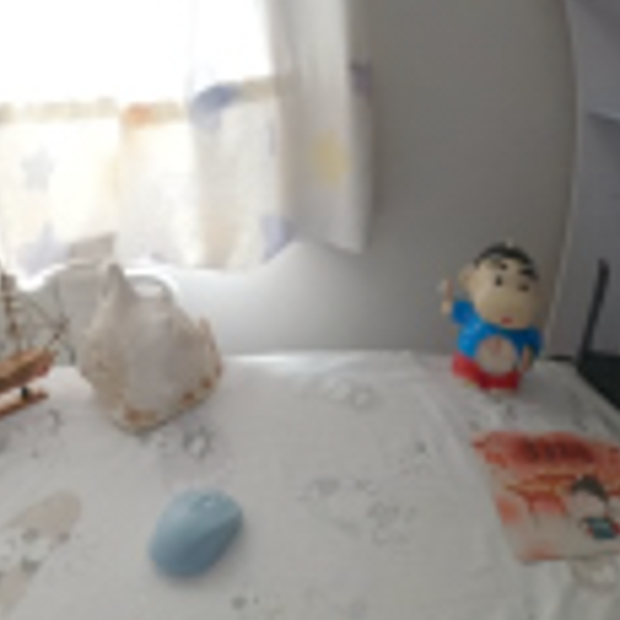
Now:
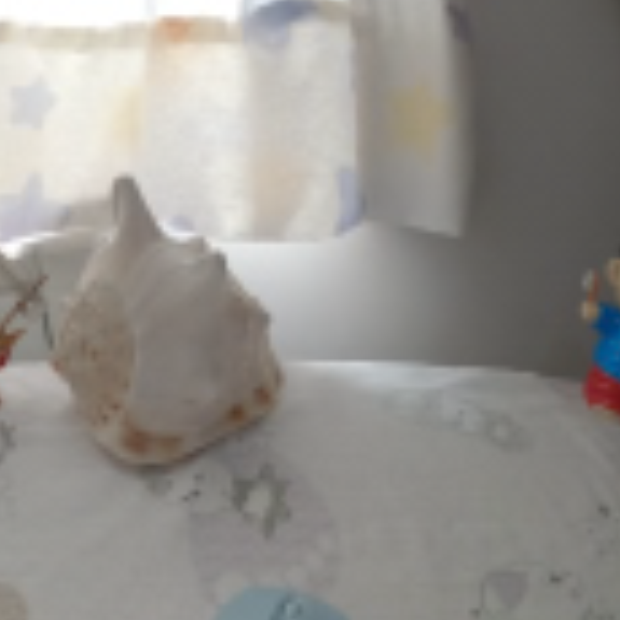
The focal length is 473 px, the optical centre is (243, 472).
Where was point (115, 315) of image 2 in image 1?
[117, 349]
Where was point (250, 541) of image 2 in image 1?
[190, 466]
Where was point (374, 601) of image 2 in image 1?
[248, 492]
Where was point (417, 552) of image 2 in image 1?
[277, 469]
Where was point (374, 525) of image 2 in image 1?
[256, 456]
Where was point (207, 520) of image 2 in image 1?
[169, 457]
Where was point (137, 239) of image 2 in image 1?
[125, 303]
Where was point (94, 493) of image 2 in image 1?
[111, 446]
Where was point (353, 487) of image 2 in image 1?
[250, 437]
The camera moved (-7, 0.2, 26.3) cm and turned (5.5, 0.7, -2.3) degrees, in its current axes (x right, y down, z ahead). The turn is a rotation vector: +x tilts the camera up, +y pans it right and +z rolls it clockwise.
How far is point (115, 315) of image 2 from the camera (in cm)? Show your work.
In image 1: (117, 349)
Lens distortion: too large to triangulate
Depth by eye ≈ 29.7 cm
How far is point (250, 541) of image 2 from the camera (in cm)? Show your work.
In image 1: (190, 466)
Lens distortion: small
Without the rotation = (190, 466) rotated by (-5.5, -0.7, 2.3) degrees = (183, 509)
Shift in x = 183 − 250 = -67 px
Pixels from centre = 183 − 243 = -60 px
Depth = (focal length × move right − pixels from centre × move ahead) / shift = (473 × (-7) − (-60) × 26.3) / (-67) = (-3311 − (-1578)) / (-67) = -1733 / (-67) = 25.9 cm
